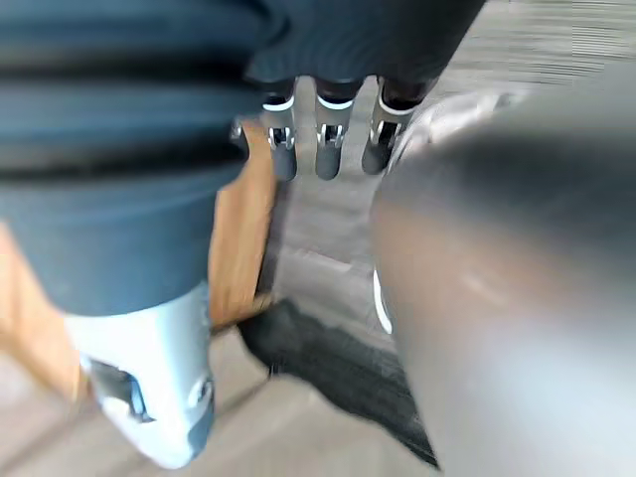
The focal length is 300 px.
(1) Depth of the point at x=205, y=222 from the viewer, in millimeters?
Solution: About 68 mm
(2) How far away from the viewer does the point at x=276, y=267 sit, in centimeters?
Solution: About 76.0 cm
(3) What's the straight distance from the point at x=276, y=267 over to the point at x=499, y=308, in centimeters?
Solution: About 70.9 cm
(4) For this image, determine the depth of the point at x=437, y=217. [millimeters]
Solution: About 87 mm
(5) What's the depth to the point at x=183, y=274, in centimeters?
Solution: About 7.1 cm
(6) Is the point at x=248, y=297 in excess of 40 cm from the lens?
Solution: Yes
